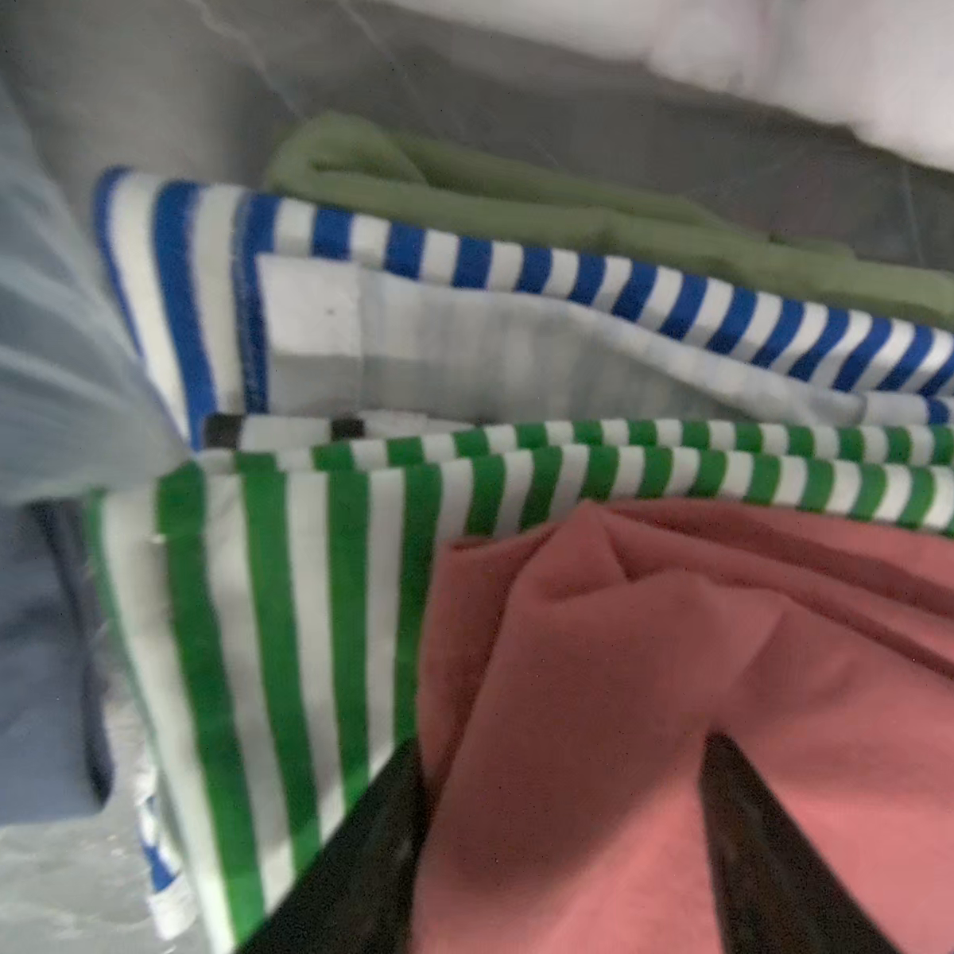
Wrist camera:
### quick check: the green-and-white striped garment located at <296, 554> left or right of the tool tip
It's left for the green-and-white striped garment located at <296, 554>.

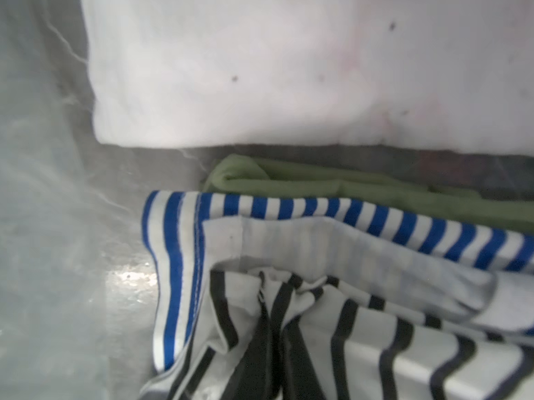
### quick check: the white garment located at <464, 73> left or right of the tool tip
It's right for the white garment located at <464, 73>.

